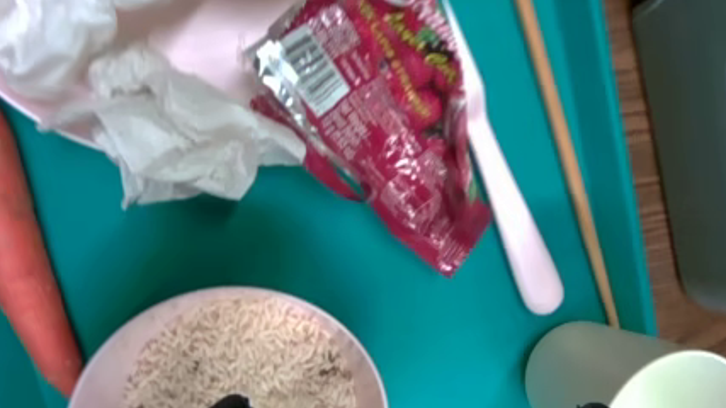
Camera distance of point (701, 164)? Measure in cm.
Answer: I'd estimate 25.5 centimetres.
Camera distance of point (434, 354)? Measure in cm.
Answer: I'd estimate 27.2 centimetres.
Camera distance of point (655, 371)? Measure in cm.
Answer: I'd estimate 19.6 centimetres.
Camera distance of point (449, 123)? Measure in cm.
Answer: I'd estimate 23.2 centimetres.
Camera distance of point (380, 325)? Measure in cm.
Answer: I'd estimate 26.7 centimetres.
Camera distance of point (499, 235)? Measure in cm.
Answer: I'd estimate 27.1 centimetres.
